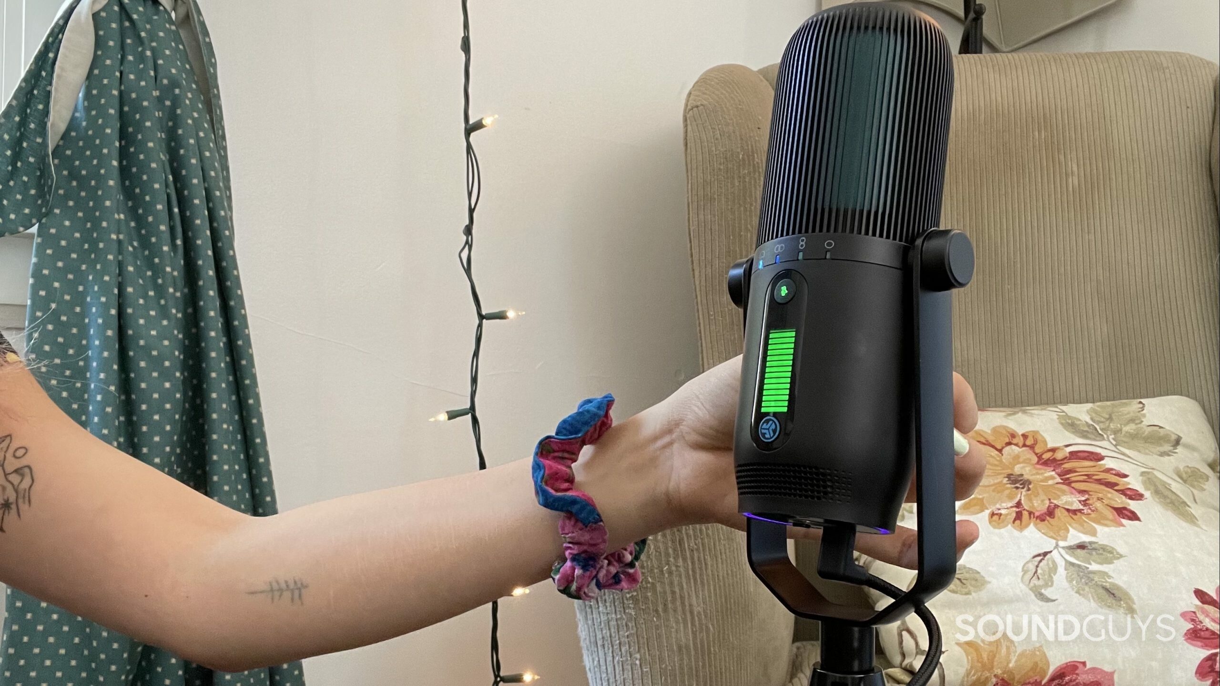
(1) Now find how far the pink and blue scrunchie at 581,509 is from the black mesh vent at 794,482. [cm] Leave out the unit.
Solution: 15.6
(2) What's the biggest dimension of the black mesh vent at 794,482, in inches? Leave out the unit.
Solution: 1.6
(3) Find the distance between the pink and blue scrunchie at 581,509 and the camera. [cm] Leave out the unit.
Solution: 57.4
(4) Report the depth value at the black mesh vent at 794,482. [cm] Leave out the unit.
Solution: 44.4
